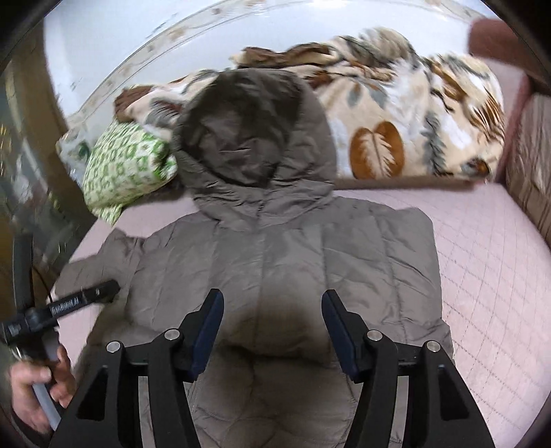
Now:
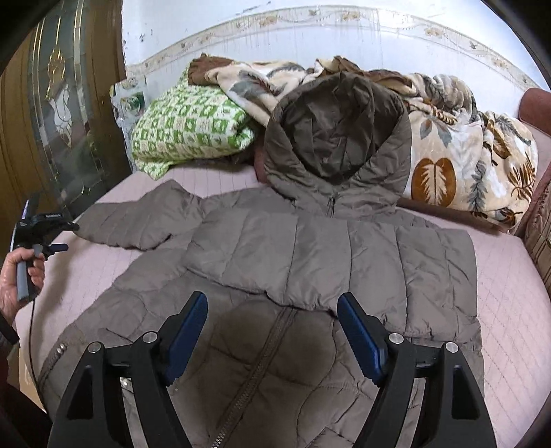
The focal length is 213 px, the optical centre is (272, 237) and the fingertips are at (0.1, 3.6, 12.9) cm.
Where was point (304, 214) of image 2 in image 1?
[227, 235]
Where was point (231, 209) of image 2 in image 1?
[163, 247]
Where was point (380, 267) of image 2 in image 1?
[293, 291]
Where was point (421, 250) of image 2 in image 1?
[351, 252]
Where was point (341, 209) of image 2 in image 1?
[266, 218]
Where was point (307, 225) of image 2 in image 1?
[221, 252]
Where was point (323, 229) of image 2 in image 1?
[237, 253]
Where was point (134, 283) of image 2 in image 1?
[100, 337]
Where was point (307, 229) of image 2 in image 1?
[221, 256]
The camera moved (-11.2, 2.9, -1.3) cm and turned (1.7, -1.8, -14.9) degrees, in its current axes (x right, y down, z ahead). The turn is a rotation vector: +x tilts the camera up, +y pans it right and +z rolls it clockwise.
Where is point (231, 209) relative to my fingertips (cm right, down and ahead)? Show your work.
In image 1: (163, 247)
Lens distortion: too large to triangulate
Depth ~ 31.9 cm
Right of the camera = (x - centre x) * depth / focal length = (231 - 272) * 31.9 / 213 = -6.1 cm
Down from the camera = (y - centre y) * depth / focal length = (209 - 237) * 31.9 / 213 = -4.2 cm
From the fingertips = (right, down, depth) - fingertips = (-6.1, -4.2, 31.9) - (0.1, 3.6, 12.9) = (-6.2, -7.8, 19.0) cm
Between the fingers? no
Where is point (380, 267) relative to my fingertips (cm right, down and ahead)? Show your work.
In image 1: (293, 291)
Lens distortion: too large to triangulate
Depth ~ 22.2 cm
Right of the camera ~ 12.6 cm
Down from the camera ~ 3.5 cm
From the fingertips = (right, down, depth) - fingertips = (12.6, 3.5, 22.2) - (0.1, 3.6, 12.9) = (12.5, -0.1, 9.3) cm
Between the fingers? no
